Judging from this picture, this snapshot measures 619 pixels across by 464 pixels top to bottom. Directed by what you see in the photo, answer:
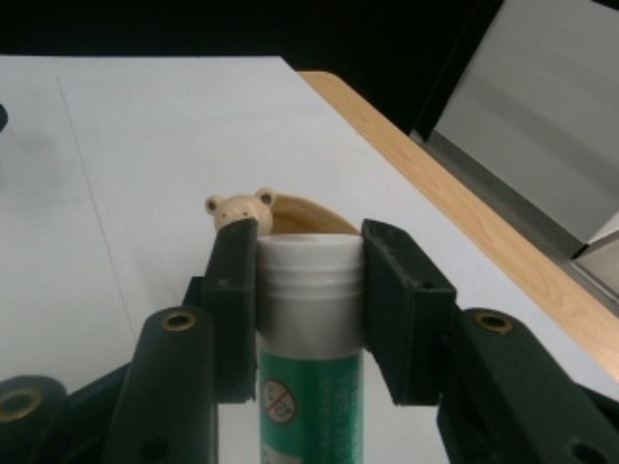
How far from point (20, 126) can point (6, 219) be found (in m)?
0.114

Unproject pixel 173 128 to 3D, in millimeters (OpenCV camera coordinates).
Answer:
(-132, -100, 395)

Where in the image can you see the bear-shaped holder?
[264,215]

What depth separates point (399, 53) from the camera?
4.007 ft

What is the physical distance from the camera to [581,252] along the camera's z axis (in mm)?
1560

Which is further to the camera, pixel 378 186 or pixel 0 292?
pixel 378 186

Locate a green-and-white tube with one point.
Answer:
(310, 327)

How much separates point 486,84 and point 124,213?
1.675 meters

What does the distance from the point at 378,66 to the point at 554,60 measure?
674mm

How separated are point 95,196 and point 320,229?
18.0 centimetres

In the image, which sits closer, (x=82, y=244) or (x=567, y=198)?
(x=82, y=244)

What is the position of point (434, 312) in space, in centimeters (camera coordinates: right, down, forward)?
(2.0, 1.3, 7.1)

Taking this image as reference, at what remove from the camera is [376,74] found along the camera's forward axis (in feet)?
4.007

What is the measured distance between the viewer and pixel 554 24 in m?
1.436

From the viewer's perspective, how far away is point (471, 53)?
166.1 centimetres

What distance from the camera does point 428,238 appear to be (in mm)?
380

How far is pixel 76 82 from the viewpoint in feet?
1.346

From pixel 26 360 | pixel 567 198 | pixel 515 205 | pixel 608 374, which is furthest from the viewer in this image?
pixel 515 205

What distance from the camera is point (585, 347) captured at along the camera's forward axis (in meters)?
0.360
